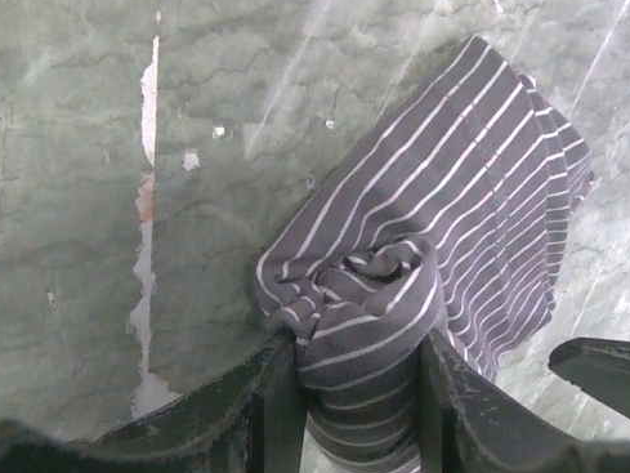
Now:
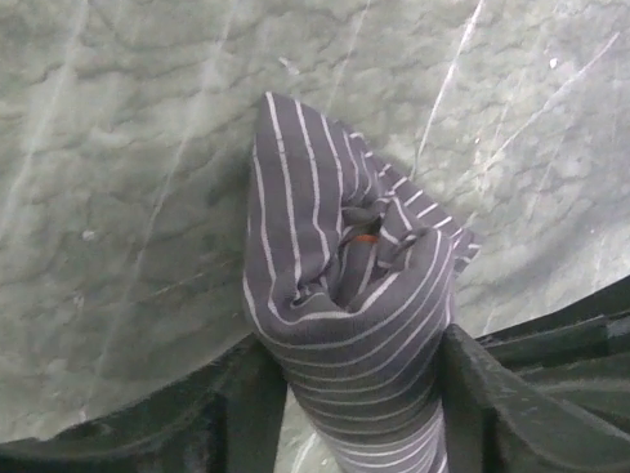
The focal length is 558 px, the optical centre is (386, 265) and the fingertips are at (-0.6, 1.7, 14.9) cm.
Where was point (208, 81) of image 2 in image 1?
[439, 4]
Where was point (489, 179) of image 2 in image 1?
[617, 147]
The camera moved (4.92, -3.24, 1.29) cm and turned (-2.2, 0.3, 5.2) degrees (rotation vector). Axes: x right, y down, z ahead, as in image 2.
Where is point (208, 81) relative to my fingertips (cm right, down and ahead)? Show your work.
In image 1: (439, 4)
Lens distortion: small
With the camera's turn undone = (439, 4) rotated by (2.2, -0.3, -5.2) degrees = (412, -26)
Shift in x = 412 - 208 = 204 px
Pixels from centre = 412 - 386 = 26 px
Depth = (focal length * move right - pixels from centre * move ahead) / shift = (558 * 4.92 - 26 * 1.29) / 204 = (2745.36 - 33.54) / 204 = 2711.82 / 204 = 13.3 cm
Right of the camera = (x - centre x) * depth / focal length = (208 - 386) * 13.3 / 558 = -4.2 cm
Down from the camera = (y - centre y) * depth / focal length = (81 - 265) * 13.3 / 558 = -4.4 cm
Offset = (right, down, depth) - fingertips = (-4.2, -4.4, 13.3) - (-0.6, 1.7, 14.9) = (-3.6, -6.1, -1.6) cm
Between the fingers? no
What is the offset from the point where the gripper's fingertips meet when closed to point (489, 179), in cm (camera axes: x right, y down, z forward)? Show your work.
In image 1: (617, 147)
Lens distortion: small
With the camera's turn undone = (617, 147) rotated by (2.2, -0.3, -5.2) degrees = (603, 104)
Shift in x = 603 - 489 = 114 px
Pixels from centre = 603 - 386 = 217 px
Depth = (focal length * move right - pixels from centre * move ahead) / shift = (558 * 4.92 - 217 * 1.29) / 114 = (2745.36 - 279.93) / 114 = 2465.43 / 114 = 21.6 cm
Right of the camera = (x - centre x) * depth / focal length = (489 - 386) * 21.6 / 558 = 4.0 cm
Down from the camera = (y - centre y) * depth / focal length = (179 - 265) * 21.6 / 558 = -3.3 cm
Offset = (right, down, depth) - fingertips = (4.0, -3.3, 21.6) - (-0.6, 1.7, 14.9) = (4.6, -5.0, 6.7) cm
Between the fingers? no
